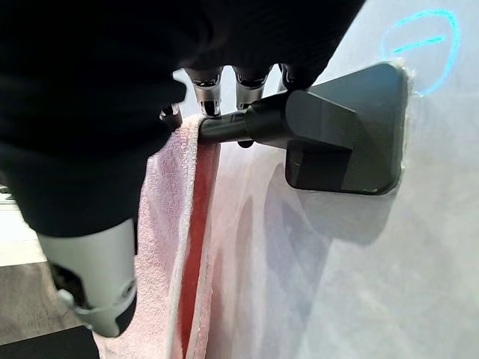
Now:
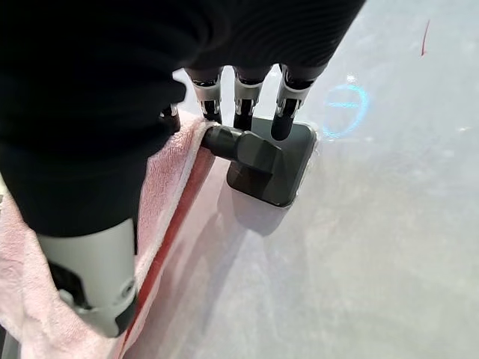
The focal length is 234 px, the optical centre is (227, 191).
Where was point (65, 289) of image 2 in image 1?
on the gripper
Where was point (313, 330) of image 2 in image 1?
out of view
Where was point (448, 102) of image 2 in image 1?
out of view
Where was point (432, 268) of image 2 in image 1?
out of view
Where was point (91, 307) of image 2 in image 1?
on the gripper
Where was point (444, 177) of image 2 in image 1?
out of view
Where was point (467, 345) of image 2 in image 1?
out of view
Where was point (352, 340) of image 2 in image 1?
out of view
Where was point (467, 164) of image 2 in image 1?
out of view
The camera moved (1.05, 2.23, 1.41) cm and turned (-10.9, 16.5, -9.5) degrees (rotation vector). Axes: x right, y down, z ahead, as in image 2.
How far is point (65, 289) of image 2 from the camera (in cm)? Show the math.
Same point in image 1: it moves with the camera, so can't triangulate
Depth ≈ 7.2 cm
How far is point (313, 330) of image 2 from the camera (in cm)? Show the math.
Same point in image 1: out of view, so can't triangulate
Depth ≈ 17.4 cm
